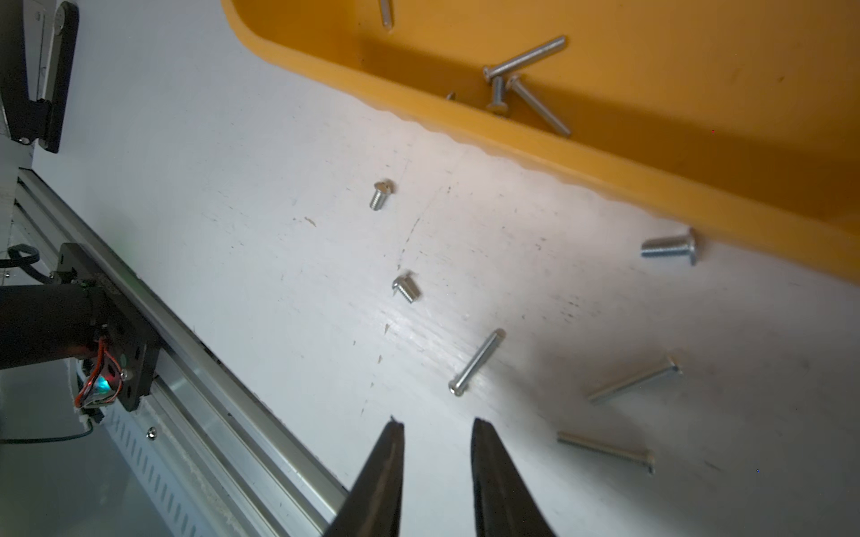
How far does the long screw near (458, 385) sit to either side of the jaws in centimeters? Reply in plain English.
Maybe 1.2 cm right.
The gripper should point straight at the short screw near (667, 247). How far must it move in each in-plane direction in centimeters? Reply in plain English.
Slide 8.3 cm right and 4.6 cm up.
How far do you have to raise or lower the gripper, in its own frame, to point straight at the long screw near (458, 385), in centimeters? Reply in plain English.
Shift 2.1 cm down.
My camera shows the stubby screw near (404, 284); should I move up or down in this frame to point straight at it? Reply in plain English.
Shift up.
